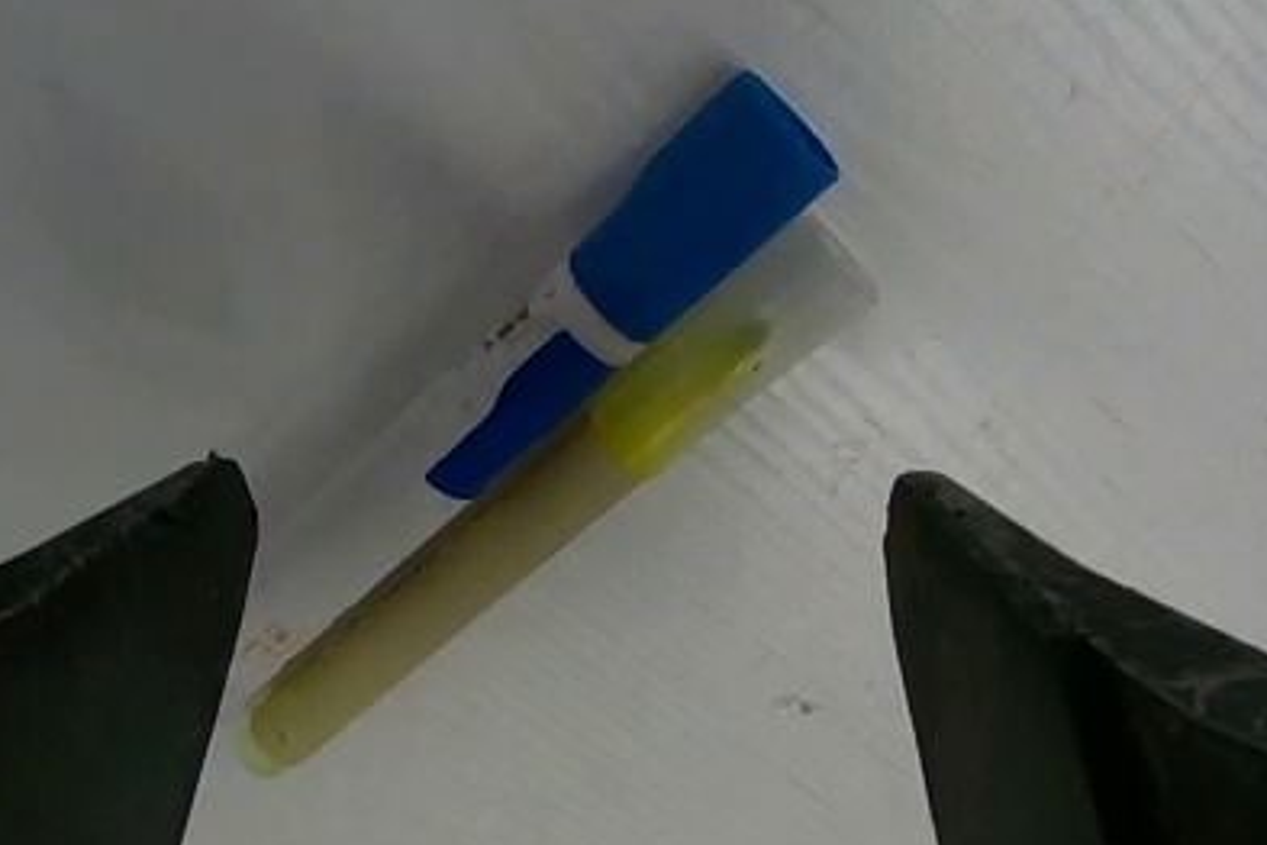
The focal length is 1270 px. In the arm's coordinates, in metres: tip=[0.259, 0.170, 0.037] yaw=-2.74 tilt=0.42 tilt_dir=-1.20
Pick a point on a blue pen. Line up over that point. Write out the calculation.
Blue pen: pixel (514, 420)
Where the gripper would land: (565, 436)
Gap right in the picture ≈ -0.006 m
Gap up in the picture ≈ 0.005 m
Picture right, in the arm's axes = (cos(yaw), sin(yaw)) = (cos(-2.74), sin(-2.74)) = (-0.920, -0.391)
Picture up, in the arm's axes = (-sin(yaw), cos(yaw)) = (0.391, -0.920)
Move = gap right × picture right + gap up × picture up = -0.006 × (-0.920, -0.391) + 0.005 × (0.391, -0.920) = (0.007, -0.002) m
Target = tip + move = (0.259, 0.170) + (0.007, -0.002) = (0.266, 0.168) m
Length of the move = √(0.007² + (-0.002)²) = 0.007 m
Lined up to begin with (within 0.02 m)? 0.007 < 0.02, so yes
